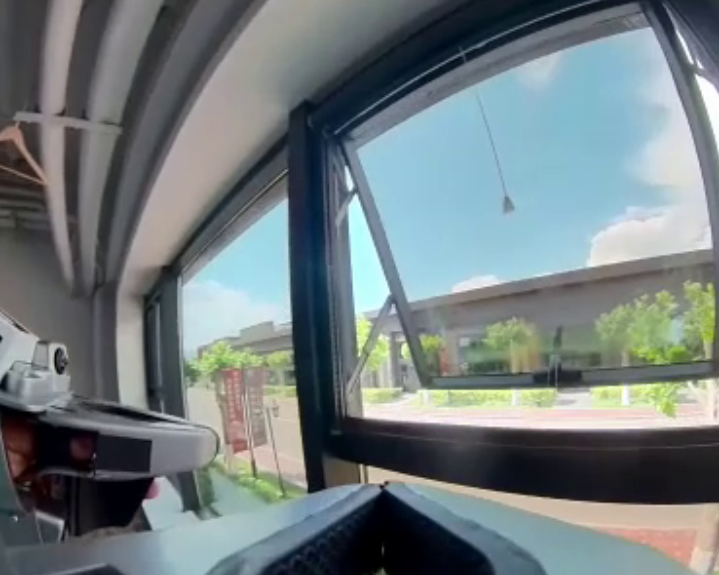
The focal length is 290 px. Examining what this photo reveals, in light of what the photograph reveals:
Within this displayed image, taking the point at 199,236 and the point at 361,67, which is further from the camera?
the point at 199,236

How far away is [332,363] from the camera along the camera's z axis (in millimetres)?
627

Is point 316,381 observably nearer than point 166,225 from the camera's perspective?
Yes

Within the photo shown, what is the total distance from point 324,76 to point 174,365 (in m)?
1.852

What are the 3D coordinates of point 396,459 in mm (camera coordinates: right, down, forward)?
(67, 322, 490)

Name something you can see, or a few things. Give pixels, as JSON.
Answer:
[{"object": "little knob", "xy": [505, 205]}]

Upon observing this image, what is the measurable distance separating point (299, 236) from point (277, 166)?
41.9cm

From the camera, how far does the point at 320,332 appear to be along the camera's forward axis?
64.9 cm

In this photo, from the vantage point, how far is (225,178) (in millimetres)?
1100

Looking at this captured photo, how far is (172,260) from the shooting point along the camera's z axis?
1.786m

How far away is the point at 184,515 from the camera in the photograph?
58.87 inches

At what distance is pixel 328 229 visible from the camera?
0.706 meters

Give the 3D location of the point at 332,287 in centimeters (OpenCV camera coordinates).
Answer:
(-6.3, -0.1, 67.6)

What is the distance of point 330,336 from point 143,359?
263.9 cm

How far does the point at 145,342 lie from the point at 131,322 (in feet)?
0.709

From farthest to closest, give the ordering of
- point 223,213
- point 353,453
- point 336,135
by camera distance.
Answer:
point 223,213
point 336,135
point 353,453

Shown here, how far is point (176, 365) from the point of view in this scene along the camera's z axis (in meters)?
1.751

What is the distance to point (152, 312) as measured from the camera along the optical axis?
2333 mm
